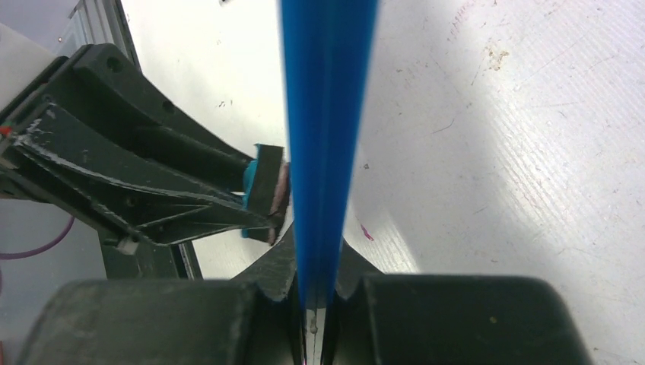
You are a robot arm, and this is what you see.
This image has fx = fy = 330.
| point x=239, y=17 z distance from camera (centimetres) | 39 |
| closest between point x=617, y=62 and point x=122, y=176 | point x=122, y=176 |
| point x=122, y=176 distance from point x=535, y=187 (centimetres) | 25 |
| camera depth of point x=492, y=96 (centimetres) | 24 |
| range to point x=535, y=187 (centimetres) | 22 |
